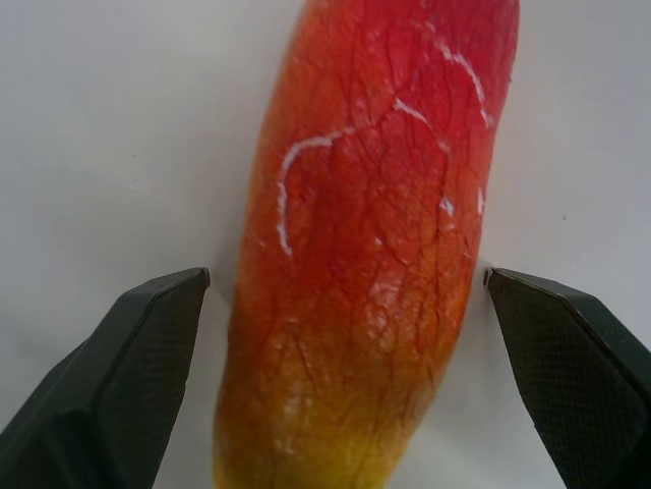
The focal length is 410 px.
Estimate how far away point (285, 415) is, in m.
0.068
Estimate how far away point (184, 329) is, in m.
0.075
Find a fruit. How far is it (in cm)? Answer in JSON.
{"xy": [372, 235], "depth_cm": 6.6}
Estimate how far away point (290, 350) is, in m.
0.067
